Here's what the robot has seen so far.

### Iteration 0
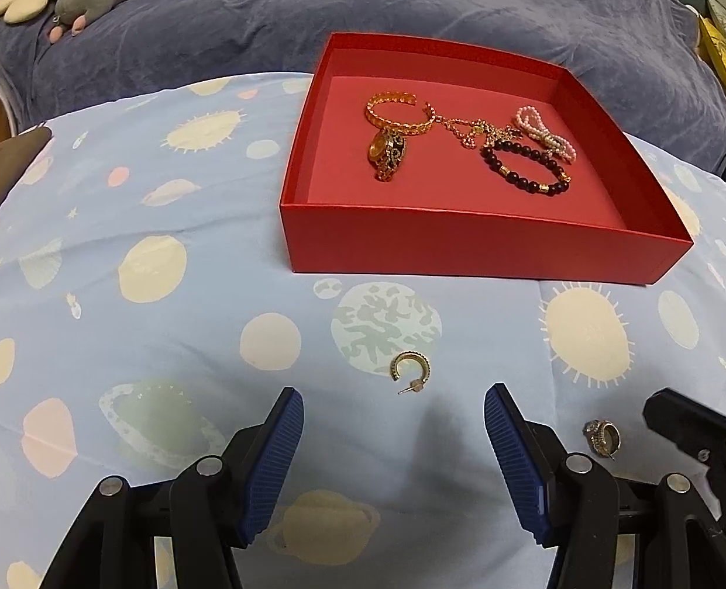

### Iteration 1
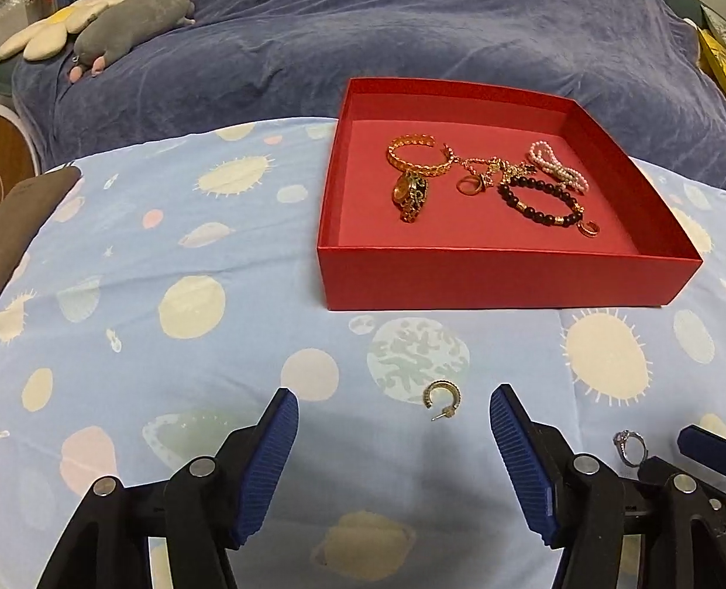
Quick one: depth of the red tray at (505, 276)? 6.9 inches.
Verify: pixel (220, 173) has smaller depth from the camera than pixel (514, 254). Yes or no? No.
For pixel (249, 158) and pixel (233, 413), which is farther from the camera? Pixel (249, 158).
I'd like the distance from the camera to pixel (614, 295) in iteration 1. 7.4 inches.
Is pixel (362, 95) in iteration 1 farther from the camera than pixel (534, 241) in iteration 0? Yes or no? Yes.
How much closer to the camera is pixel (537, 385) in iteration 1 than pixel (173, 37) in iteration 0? 15.1 inches.
